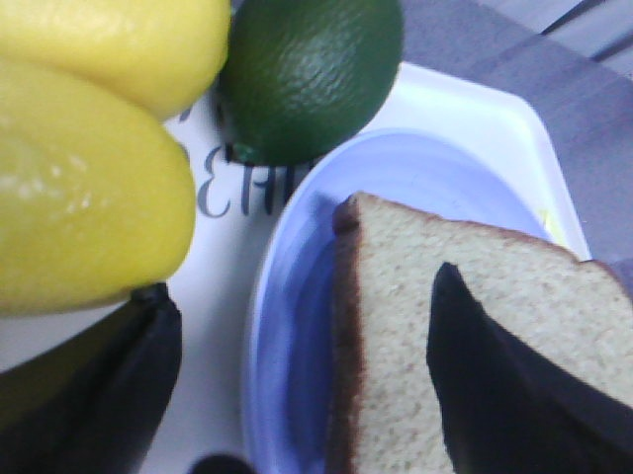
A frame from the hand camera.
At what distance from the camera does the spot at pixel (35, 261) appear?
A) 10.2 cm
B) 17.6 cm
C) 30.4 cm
A
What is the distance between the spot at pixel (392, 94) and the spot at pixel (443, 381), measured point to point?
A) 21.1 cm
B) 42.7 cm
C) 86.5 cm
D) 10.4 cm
A
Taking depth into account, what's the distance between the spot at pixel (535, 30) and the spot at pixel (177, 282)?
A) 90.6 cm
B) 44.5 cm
B
